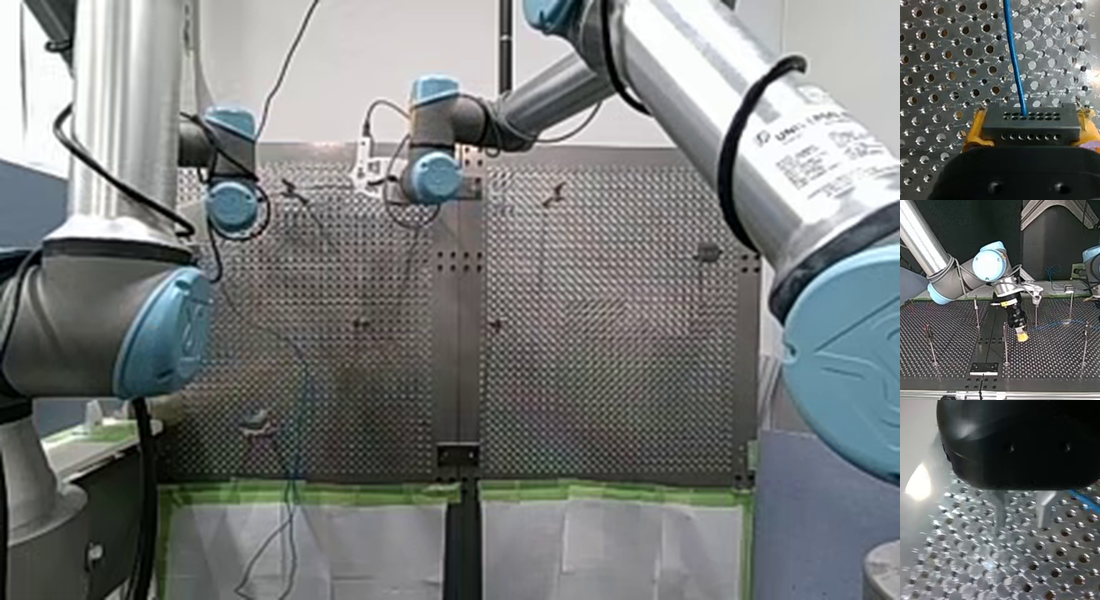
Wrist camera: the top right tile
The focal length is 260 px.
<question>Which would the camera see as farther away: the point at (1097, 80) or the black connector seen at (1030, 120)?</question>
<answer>The point at (1097, 80)</answer>
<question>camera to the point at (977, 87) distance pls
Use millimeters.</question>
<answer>282 millimeters</answer>
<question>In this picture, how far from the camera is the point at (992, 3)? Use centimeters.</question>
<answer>26.0 centimeters</answer>
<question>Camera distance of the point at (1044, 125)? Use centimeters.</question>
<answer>11.2 centimeters</answer>
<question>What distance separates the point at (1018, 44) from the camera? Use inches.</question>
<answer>10.7 inches</answer>
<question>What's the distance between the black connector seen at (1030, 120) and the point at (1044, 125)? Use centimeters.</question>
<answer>0.7 centimeters</answer>
